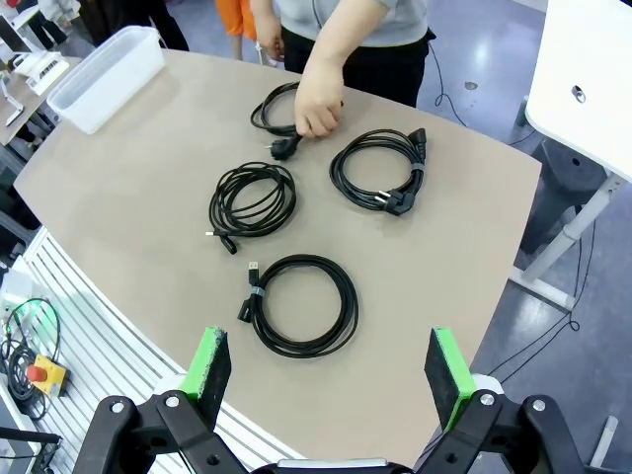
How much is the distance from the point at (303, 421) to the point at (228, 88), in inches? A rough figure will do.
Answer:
27 inches
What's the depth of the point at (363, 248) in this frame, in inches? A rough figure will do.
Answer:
21 inches
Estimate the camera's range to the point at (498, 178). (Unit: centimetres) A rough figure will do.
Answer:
55 centimetres
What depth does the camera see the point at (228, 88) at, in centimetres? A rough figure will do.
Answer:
74 centimetres
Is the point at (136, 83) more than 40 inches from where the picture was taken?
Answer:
no
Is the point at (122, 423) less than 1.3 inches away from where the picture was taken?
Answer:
no
